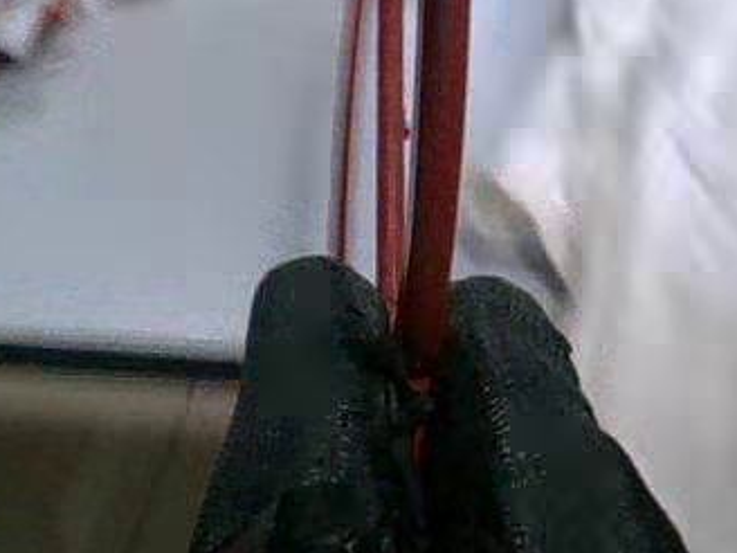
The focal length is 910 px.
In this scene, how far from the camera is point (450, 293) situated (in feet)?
0.28

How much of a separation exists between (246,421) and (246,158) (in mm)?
244

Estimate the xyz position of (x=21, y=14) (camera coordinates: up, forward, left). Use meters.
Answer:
(0.114, 0.384, 0.151)

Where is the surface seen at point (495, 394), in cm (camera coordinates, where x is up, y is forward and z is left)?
(-0.9, 7.2, -1.0)

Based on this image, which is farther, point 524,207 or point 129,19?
point 129,19

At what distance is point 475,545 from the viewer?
0.06 meters

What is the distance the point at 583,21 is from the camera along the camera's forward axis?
1.111 feet

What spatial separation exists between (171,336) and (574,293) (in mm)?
104

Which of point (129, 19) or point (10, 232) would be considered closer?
point (10, 232)

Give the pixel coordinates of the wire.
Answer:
[425, 34]

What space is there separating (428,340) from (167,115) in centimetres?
27.4

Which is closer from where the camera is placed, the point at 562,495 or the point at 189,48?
the point at 562,495

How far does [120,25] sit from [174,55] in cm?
4.5

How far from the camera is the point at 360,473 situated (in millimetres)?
64

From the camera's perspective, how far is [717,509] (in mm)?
193

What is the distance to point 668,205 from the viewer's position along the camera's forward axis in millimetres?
225

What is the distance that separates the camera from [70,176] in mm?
307

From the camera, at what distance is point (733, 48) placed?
0.903 feet
